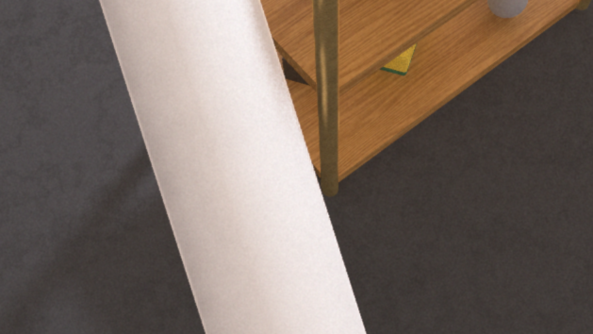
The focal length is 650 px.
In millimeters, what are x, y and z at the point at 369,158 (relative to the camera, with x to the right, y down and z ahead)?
(73, -9, 659)

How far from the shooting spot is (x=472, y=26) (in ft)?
2.334

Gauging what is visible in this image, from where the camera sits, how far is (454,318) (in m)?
0.590

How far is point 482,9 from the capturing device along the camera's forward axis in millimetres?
721

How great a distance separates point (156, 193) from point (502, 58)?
39.3 centimetres

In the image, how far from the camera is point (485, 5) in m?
0.723

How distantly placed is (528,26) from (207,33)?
0.587m

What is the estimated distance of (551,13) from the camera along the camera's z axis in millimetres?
713

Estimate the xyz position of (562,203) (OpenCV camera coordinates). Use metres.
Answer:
(0.257, 0.035, 0.631)

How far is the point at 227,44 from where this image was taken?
0.681 ft

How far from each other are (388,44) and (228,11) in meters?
0.320

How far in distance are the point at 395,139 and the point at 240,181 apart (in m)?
0.477

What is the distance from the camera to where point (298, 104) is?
68.0 centimetres

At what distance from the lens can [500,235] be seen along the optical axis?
62.1 cm

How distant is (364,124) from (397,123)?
0.110ft

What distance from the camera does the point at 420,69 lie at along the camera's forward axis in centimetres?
69.1

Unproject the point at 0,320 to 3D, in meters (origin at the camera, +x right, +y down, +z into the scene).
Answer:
(-0.274, 0.141, 0.612)
